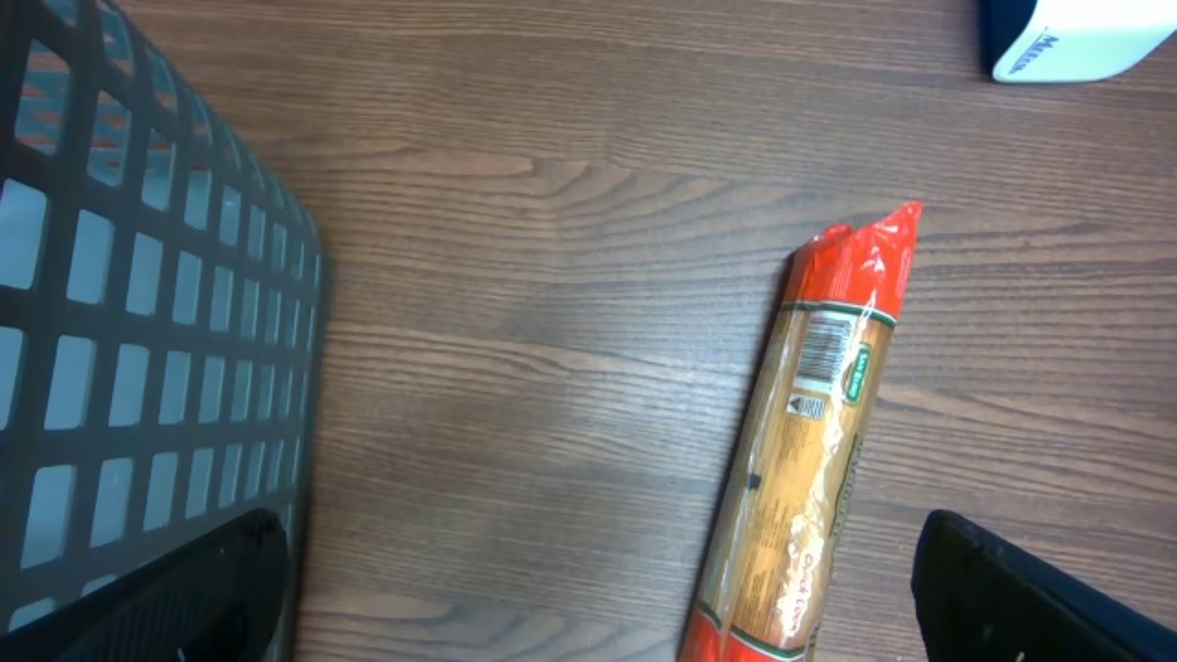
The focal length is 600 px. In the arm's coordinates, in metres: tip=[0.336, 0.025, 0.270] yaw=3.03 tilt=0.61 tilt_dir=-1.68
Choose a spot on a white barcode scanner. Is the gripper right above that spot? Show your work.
White barcode scanner: pixel (1052, 39)
Where the gripper would land: (588, 456)
Offset right in the image ≈ 0.276 m
Offset up in the image ≈ 0.248 m
Image right, in the arm's axes = (cos(yaw), sin(yaw)) = (cos(3.03), sin(3.03)) = (-0.994, 0.111)
Image up, in the arm's axes = (-sin(yaw), cos(yaw)) = (-0.111, -0.994)
Move = offset right × image right + offset up × image up = 0.276 × (-0.994, 0.111) + 0.248 × (-0.111, -0.994) = (-0.302, -0.216) m
Target = tip + move = (0.336, 0.025) + (-0.302, -0.216) = (0.034, -0.191) m
Distance to move = √((-0.302)² + (-0.216)²) = 0.371 m
Lined up (within 0.02 m)? 0.371 ≥ 0.02, so no
